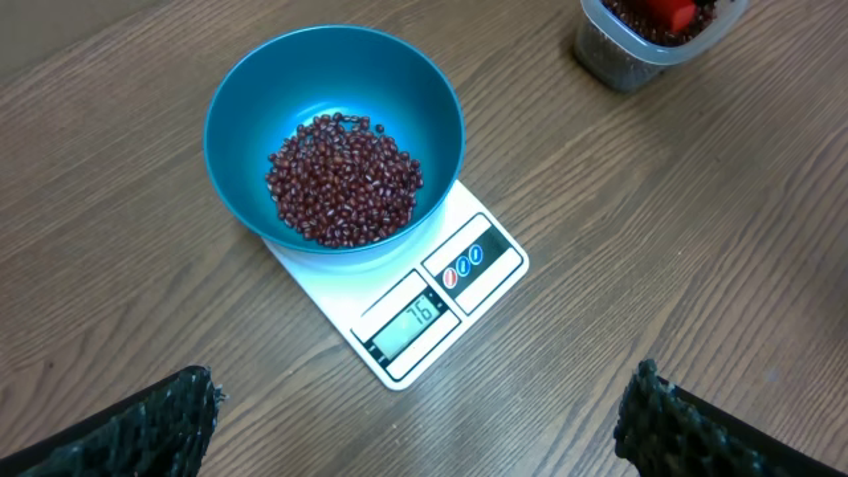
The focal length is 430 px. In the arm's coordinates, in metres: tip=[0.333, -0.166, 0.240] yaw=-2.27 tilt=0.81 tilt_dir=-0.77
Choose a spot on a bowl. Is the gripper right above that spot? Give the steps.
Bowl: pixel (342, 179)
Where the gripper would land: (401, 394)
Error right in the image ≈ -0.049 m
Error up in the image ≈ 0.152 m
Image right, in the arm's axes = (cos(yaw), sin(yaw)) = (cos(-2.27), sin(-2.27)) = (-0.644, -0.765)
Image up, in the arm's axes = (-sin(yaw), cos(yaw)) = (0.765, -0.644)
Move = error right * image right + error up * image up = -0.049 * (-0.644, -0.765) + 0.152 * (0.765, -0.644) = (0.148, -0.060) m
Goal = tip + move = (0.333, -0.166) + (0.148, -0.060) = (0.481, -0.226) m
Length of the move = sqrt(0.148^2 + (-0.060)^2) = 0.160 m
Lined up (within 0.02 m)? 0.160 >= 0.02, so no
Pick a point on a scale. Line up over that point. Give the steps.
Scale: pixel (333, 284)
Where the gripper would land: (401, 394)
Error right in the image ≈ -0.054 m
Error up in the image ≈ 0.078 m
Image right, in the arm's axes = (cos(yaw), sin(yaw)) = (cos(-2.27), sin(-2.27)) = (-0.644, -0.765)
Image up, in the arm's axes = (-sin(yaw), cos(yaw)) = (0.765, -0.644)
Move = error right * image right + error up * image up = -0.054 * (-0.644, -0.765) + 0.078 * (0.765, -0.644) = (0.094, -0.009) m
Goal = tip + move = (0.333, -0.166) + (0.094, -0.009) = (0.427, -0.175) m
Length of the move = sqrt(0.094^2 + (-0.009)^2) = 0.094 m
Already lined up (within 0.02 m)? 0.094 >= 0.02, so no
